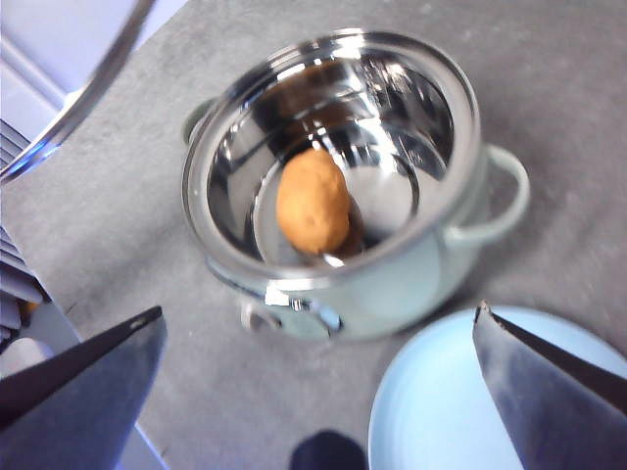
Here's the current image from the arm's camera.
Along the gripper's forward direction, how far do the fingertips have left to the steamer @ column 392, row 264? No need to be exact. Write numbers in words. Fourteen centimetres
What's the horizontal offset of the steamer @ column 392, row 264 from the tool tip in this view? No need to be exact. Write numbers in words. Right five centimetres
In 3D, how far are the fingertips from the orange-brown potato @ column 313, row 200? No need to be exact. Write numbers in words. Twenty-three centimetres
